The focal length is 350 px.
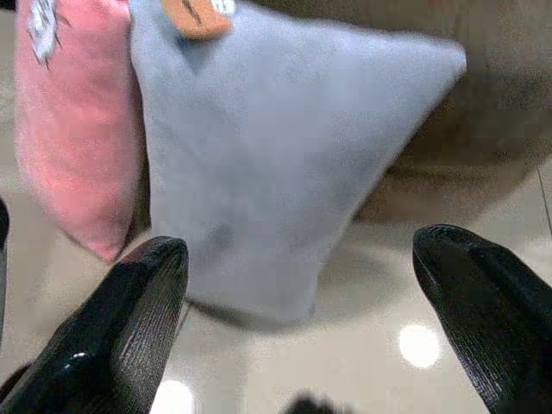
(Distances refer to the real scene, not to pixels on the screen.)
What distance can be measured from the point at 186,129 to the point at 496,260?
24.6 centimetres

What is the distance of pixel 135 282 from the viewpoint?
0.071 metres

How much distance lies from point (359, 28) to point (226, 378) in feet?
1.464

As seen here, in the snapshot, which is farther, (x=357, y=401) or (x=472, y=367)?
(x=357, y=401)

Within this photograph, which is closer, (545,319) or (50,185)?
(545,319)

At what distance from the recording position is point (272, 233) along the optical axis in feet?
1.025

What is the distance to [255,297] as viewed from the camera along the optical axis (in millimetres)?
387

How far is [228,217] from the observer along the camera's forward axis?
0.311 metres

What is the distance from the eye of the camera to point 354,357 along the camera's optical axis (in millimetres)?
500

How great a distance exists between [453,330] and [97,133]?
0.451 meters

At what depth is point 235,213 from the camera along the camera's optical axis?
304mm

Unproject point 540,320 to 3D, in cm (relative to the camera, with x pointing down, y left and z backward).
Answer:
(2.0, -4.6, -6.0)

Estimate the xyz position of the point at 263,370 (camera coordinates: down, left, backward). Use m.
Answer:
(0.230, 0.016, -0.479)

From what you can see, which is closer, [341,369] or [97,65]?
[97,65]

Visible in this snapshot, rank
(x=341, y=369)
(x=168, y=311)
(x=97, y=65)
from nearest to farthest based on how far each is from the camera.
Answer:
(x=168, y=311) → (x=97, y=65) → (x=341, y=369)

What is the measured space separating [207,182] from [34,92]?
11.08 inches

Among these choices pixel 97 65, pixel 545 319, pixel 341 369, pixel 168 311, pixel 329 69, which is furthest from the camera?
pixel 341 369

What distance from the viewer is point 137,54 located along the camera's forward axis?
0.887 feet

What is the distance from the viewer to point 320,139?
25.7 centimetres

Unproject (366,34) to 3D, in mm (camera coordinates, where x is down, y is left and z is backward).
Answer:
(-126, -69, -259)

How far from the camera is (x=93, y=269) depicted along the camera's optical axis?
52.7cm

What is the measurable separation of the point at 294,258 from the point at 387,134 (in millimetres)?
148

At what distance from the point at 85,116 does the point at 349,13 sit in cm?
31.7
